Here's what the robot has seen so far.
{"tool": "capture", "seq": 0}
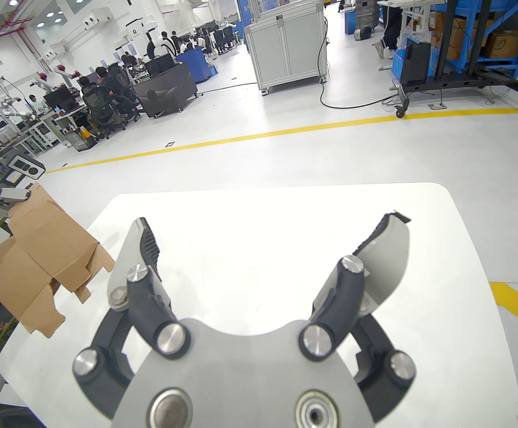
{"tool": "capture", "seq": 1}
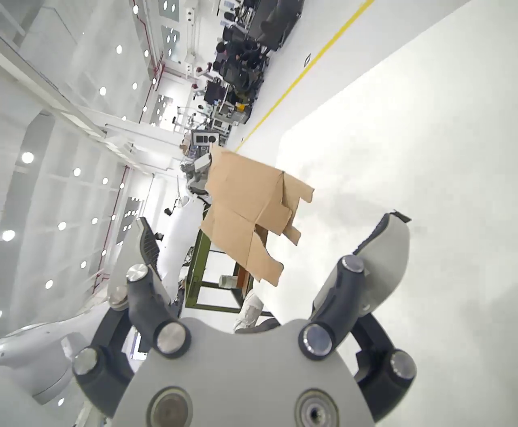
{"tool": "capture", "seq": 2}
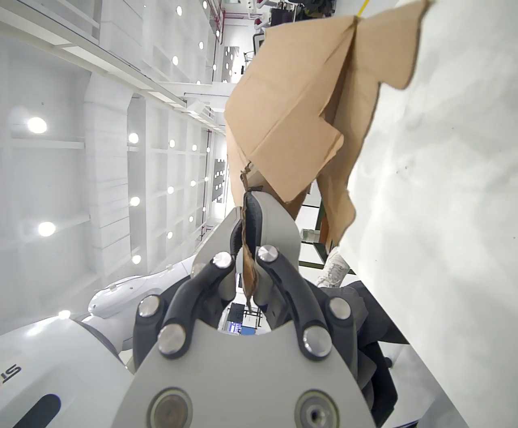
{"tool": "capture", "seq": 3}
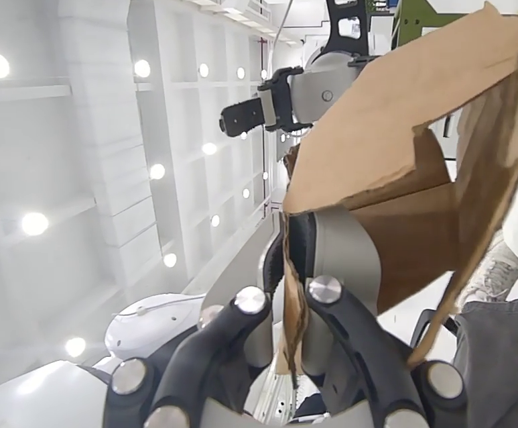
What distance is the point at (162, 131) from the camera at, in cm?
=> ~470 centimetres.
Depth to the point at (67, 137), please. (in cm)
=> ~396 centimetres.
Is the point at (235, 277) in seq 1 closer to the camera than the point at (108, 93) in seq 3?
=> Yes.
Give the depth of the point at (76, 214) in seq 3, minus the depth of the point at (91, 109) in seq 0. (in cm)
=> 106 centimetres.
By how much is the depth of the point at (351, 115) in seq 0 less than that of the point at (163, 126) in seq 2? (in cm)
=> 300 centimetres.
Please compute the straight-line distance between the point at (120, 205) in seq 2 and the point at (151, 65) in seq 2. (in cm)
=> ~321 centimetres.
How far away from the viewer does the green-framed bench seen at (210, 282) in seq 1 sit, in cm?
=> ~117 centimetres.
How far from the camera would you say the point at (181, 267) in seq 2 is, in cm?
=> ~44 centimetres.
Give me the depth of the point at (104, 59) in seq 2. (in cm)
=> ~306 centimetres.
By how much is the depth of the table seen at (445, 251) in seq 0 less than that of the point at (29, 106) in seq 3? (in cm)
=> 331 centimetres.
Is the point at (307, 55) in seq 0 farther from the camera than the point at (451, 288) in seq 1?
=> Yes.
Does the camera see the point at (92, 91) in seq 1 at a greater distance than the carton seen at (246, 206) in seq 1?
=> Yes.
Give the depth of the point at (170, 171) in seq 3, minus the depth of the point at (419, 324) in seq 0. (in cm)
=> 458 centimetres.
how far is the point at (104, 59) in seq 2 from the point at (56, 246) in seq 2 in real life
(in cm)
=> ~329 centimetres.
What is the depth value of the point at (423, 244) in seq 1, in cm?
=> ~23 centimetres.
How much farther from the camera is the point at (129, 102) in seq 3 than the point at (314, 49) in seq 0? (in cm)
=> 215 centimetres.
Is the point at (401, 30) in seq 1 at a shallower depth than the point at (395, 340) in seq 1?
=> No.
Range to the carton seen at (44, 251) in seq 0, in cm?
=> ~28 centimetres.
